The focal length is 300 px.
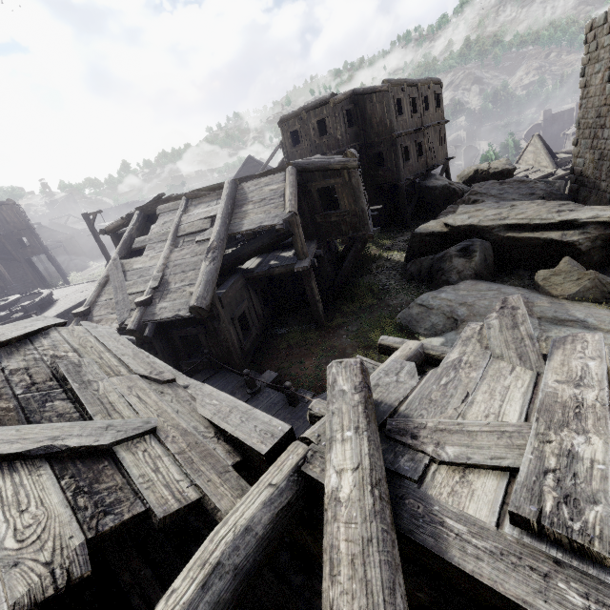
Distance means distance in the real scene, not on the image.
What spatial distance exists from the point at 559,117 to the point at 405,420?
260ft

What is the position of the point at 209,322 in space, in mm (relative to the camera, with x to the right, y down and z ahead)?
(-2979, 548, 9484)

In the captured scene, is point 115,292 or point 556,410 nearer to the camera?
point 556,410

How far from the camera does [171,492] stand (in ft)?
8.06

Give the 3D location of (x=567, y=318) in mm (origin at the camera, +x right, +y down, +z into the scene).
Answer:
(6793, 358, 7891)

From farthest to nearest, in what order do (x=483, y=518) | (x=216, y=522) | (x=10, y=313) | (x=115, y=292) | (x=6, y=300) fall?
1. (x=6, y=300)
2. (x=10, y=313)
3. (x=115, y=292)
4. (x=216, y=522)
5. (x=483, y=518)

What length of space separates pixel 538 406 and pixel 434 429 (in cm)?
94

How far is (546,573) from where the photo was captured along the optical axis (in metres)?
1.66

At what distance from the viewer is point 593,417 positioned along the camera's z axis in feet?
7.95

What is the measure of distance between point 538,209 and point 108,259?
2528 cm

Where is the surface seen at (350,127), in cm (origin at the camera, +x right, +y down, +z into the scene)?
(289, -1133, 1944)

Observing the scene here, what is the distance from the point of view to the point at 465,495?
208 cm

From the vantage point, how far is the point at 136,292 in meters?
9.91

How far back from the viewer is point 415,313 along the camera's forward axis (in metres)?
10.2

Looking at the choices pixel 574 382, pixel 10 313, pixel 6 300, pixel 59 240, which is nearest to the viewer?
pixel 574 382

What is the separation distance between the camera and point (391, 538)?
5.59 feet

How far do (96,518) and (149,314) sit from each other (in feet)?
25.7

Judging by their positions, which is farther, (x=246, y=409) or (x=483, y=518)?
(x=246, y=409)

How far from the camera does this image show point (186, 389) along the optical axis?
4.17 meters

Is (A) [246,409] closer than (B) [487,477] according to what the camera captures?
No

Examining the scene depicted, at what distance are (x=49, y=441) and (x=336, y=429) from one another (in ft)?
7.77

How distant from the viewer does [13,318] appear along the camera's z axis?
16.3 m

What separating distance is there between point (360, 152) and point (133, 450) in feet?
70.8
